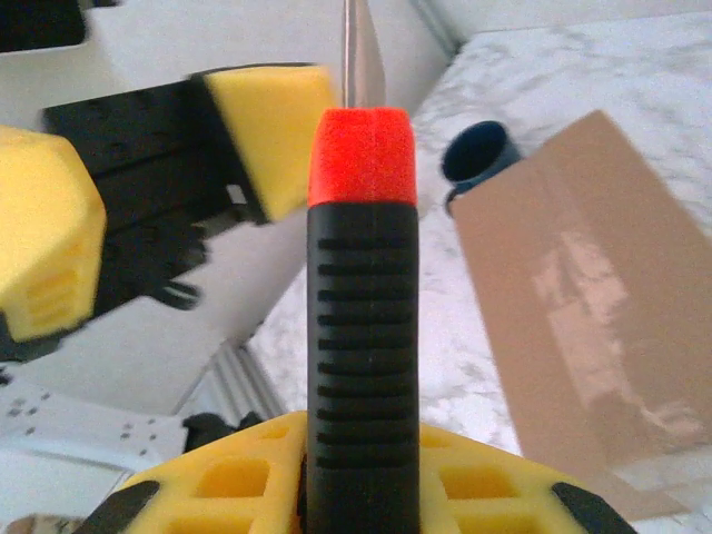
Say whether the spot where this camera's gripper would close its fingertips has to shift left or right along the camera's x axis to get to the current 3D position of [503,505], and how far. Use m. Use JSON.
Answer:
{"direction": "right", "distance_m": 0.019}

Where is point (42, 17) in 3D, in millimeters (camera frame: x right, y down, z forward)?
(-100, -81, 138)

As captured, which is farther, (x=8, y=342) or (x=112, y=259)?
(x=112, y=259)

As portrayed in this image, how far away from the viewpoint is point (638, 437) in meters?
0.209

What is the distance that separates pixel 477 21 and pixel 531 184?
0.584 metres

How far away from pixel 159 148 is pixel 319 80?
2.82 inches

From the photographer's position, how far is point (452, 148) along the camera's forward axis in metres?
0.550

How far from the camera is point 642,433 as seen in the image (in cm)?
20.9

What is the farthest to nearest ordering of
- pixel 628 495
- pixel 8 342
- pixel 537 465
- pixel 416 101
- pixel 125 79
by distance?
pixel 416 101 > pixel 125 79 > pixel 628 495 > pixel 8 342 > pixel 537 465

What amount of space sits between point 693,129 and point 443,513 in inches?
21.11

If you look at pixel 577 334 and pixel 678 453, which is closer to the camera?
pixel 678 453

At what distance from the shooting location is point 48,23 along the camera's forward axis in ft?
0.460

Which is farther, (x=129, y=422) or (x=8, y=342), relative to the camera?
(x=129, y=422)

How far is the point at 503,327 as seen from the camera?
290 mm

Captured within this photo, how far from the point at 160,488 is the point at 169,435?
0.501 metres

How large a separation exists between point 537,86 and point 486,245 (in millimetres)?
410

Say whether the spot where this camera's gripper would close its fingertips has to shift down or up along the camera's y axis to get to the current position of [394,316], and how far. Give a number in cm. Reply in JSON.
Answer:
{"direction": "up", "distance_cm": 3.1}

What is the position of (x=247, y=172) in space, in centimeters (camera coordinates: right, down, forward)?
(-4.2, -3.8, 17.1)

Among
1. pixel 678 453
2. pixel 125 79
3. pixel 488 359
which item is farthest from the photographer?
pixel 125 79

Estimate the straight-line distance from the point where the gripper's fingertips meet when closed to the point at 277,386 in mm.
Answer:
625

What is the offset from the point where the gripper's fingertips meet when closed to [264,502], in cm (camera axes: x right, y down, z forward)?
(-1.3, -0.5, -3.5)

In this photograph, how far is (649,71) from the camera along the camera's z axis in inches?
19.95

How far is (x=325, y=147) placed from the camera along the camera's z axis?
51 mm

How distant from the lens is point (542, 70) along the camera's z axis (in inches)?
24.80

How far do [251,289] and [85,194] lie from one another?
2.562ft

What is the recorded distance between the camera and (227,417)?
0.733 meters

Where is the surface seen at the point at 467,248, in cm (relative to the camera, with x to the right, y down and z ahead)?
(8.8, -1.7, 34.4)
